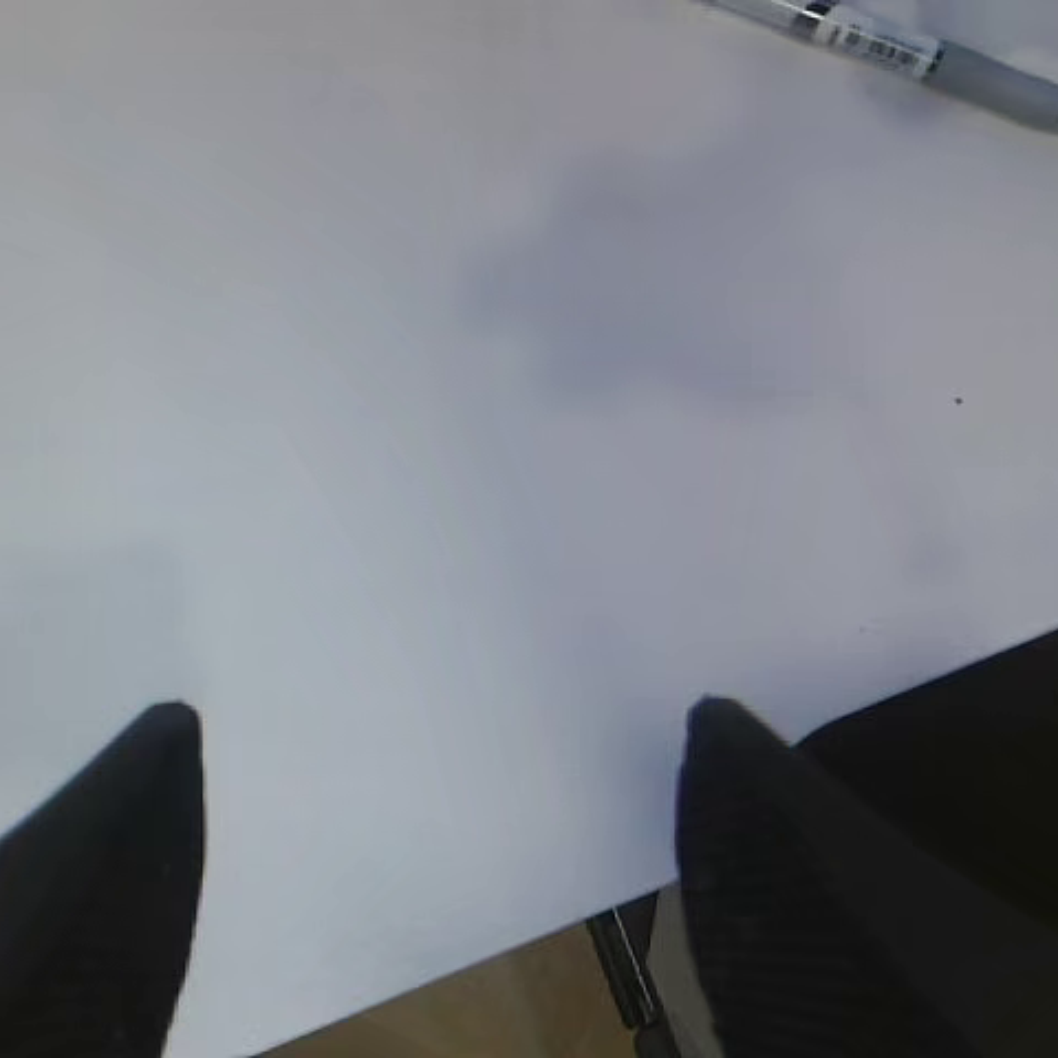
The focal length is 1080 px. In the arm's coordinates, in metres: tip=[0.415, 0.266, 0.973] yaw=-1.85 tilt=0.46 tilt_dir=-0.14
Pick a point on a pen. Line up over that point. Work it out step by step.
Pen: pixel (951, 67)
Going straight down, the gripper lands at: (475, 659)
Gap right in the picture ≈ 0.133 m
Gap up in the picture ≈ 0.170 m
Picture right, in the arm's axes = (cos(yaw), sin(yaw)) = (cos(-1.85), sin(-1.85)) = (-0.276, -0.961)
Picture up, in the arm's axes = (-sin(yaw), cos(yaw)) = (0.961, -0.276)
Move = gap right × picture right + gap up × picture up = 0.133 × (-0.276, -0.961) + 0.170 × (0.961, -0.276) = (0.127, -0.175) m
Goal = tip + move = (0.415, 0.266) + (0.127, -0.175) = (0.542, 0.091) m
Length of the move = √(0.127² + (-0.175)²) = 0.216 m
Already lined up (within 0.02 m)? 0.216 ≥ 0.02, so no
